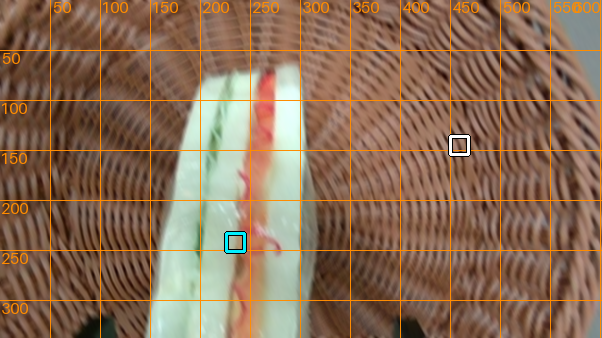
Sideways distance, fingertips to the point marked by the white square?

Looks like 0.096 meters right.

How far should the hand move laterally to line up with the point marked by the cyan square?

0.007 meters left, approximately.

